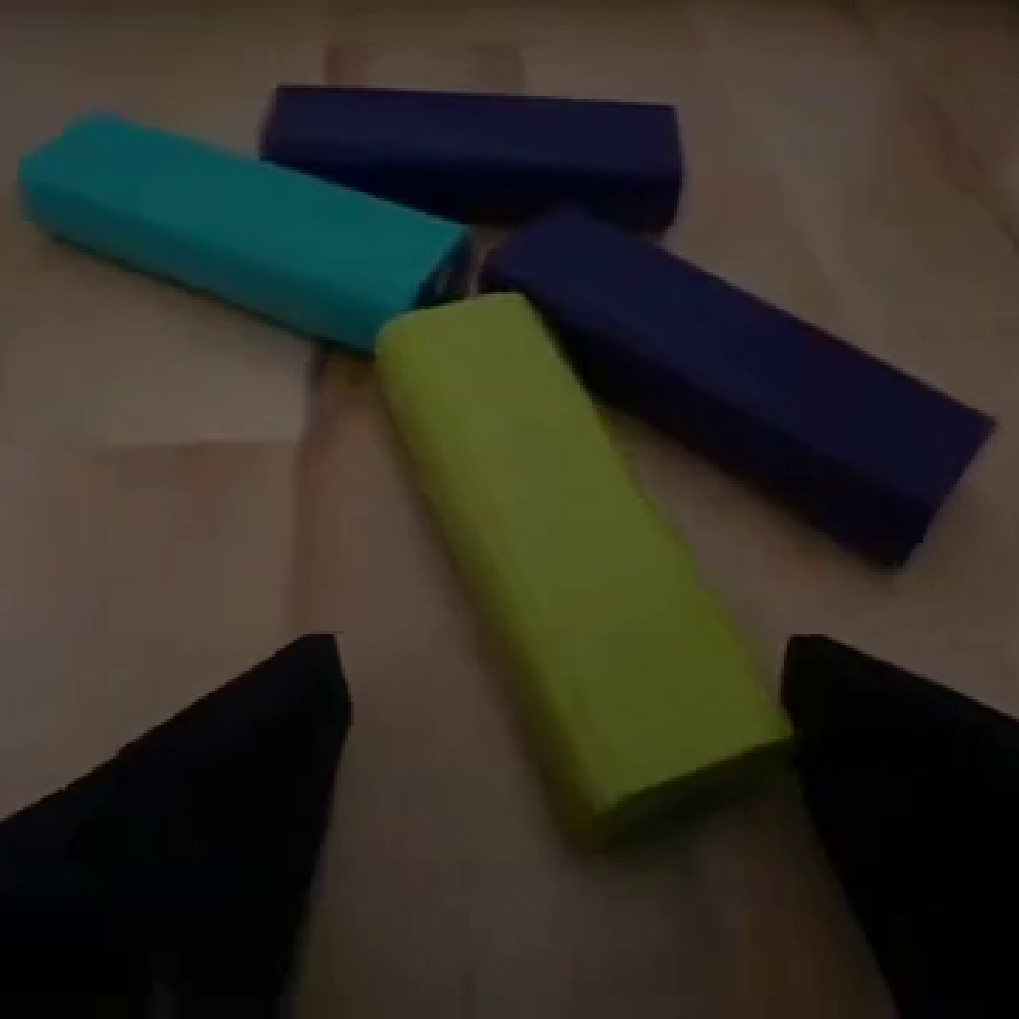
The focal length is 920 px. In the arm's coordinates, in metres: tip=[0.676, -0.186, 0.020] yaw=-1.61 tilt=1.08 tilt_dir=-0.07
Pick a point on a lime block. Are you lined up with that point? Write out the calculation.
Lime block: pixel (573, 567)
Spot straight below the gripper: (560, 677)
Error right in the picture ≈ 0.001 m
Error up in the picture ≈ 0.007 m
Picture right, in the arm's axes = (cos(yaw), sin(yaw)) = (cos(-1.61), sin(-1.61)) = (-0.039, -0.999)
Picture up, in the arm's axes = (-sin(yaw), cos(yaw)) = (0.999, -0.039)
Move = error right × picture right + error up × picture up = 0.001 × (-0.039, -0.999) + 0.007 × (0.999, -0.039) = (0.007, -0.001) m
Target = tip + move = (0.676, -0.186) + (0.007, -0.001) = (0.683, -0.187) m
Distance to move = √(0.007² + (-0.001)²) = 0.007 m
Lined up (within 0.02 m)? 0.007 < 0.02, so yes
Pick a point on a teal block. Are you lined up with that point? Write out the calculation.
Teal block: pixel (244, 230)
Spot straight below the gripper: (560, 677)
Error right in the picture ≈ -0.047 m
Error up in the picture ≈ 0.069 m
Picture right, in the arm's axes = (cos(yaw), sin(yaw)) = (cos(-1.61), sin(-1.61)) = (-0.039, -0.999)
Picture up, in the arm's axes = (-sin(yaw), cos(yaw)) = (0.999, -0.039)
Move = error right × picture right + error up × picture up = -0.047 × (-0.039, -0.999) + 0.069 × (0.999, -0.039) = (0.071, 0.044) m
Target = tip + move = (0.676, -0.186) + (0.071, 0.044) = (0.747, -0.142) m
Distance to move = √(0.071² + 0.044²) = 0.084 m
Lined up (within 0.02 m)? 0.084 ≥ 0.02, so no
